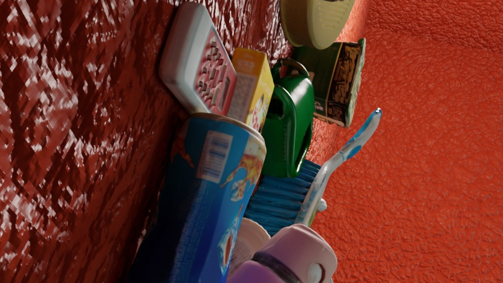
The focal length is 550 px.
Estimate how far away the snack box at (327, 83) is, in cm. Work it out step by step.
Edges: (338, 41), (339, 125)
True span across the view ≈ 12.7 cm
Span in pixels = √((339 − 338)² + (125 − 41)²) = 84 px
Distance = focal length × true span / span in pixels = 550 × 12.7 / 84 = 83.2 cm
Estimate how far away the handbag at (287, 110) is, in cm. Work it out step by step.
Edges: (298, 61), (279, 177)
True span across the view ≈ 13.7 cm
Span in pixels = √((298 − 279)² + (177 − 61)²) = 118 px
Distance = focal length × true span / span in pixels = 550 × 13.7 / 118 = 63.9 cm
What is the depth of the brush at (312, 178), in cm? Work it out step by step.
Edges: (245, 216), (380, 108)
True span across the view ≈ 22.6 cm
Span in pixels = √((380 − 245)² + (216 − 108)²) = 173 px
Distance = focal length × true span / span in pixels = 550 × 22.6 / 173 = 71.8 cm
